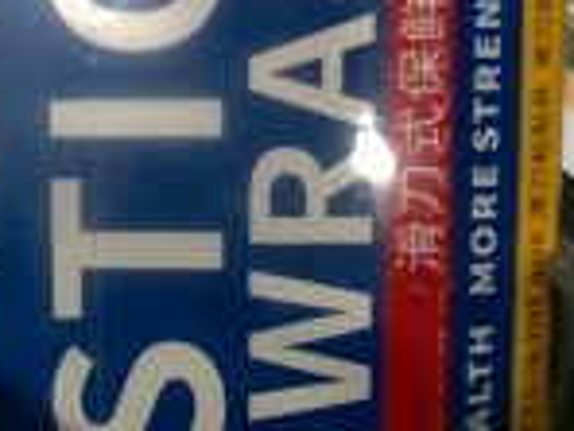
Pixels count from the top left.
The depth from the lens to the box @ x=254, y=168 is 6.5 centimeters.
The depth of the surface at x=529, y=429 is 7.4 centimeters.
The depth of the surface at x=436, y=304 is 6.9 centimeters.
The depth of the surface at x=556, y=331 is 7.3 centimeters.
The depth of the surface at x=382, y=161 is 6.6 centimeters.
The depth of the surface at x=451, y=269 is 6.9 centimeters.
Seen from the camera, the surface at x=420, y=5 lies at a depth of 6.4 centimeters.
